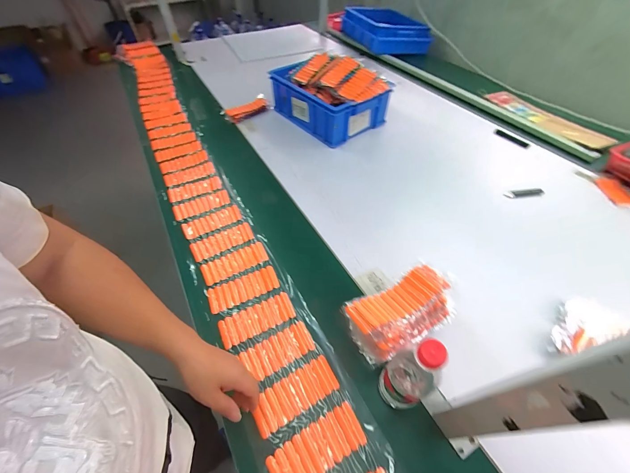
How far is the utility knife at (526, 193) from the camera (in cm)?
79.1
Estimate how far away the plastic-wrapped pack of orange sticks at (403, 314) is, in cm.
49.3
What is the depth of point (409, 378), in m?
0.362
